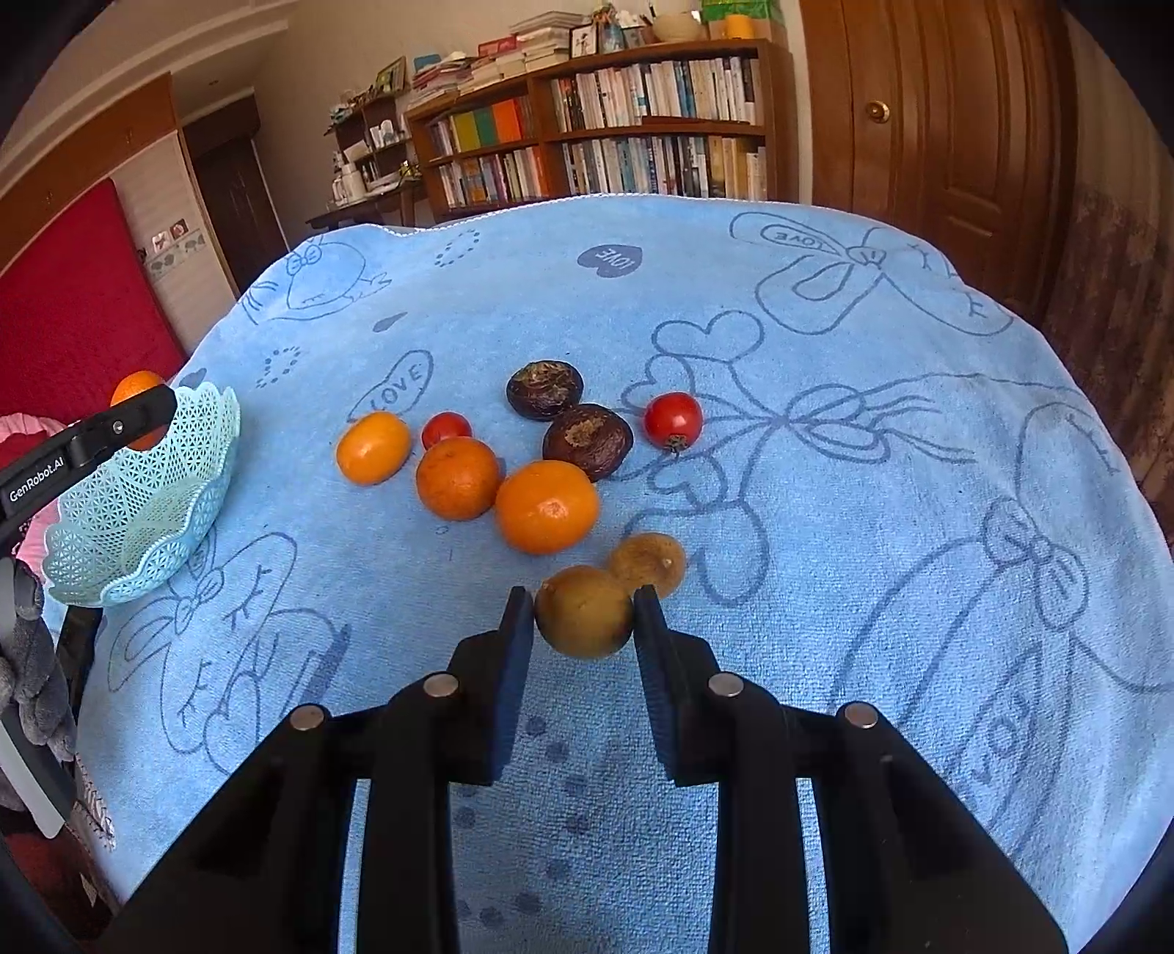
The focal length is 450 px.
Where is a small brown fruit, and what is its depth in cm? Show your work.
Location: (580, 607)
Edge pixels: (584, 566), (584, 658)
Apparent size = 658 - 566 = 92 px
Actual size ~ 2.5 cm
Depth = focal length * actual size / apparent size = 450 * 2.5 / 92 = 12.2 cm
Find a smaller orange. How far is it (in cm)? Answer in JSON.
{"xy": [376, 445], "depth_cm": 21.8}
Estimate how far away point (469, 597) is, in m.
0.177
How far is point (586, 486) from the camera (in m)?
0.178
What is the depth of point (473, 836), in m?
0.108
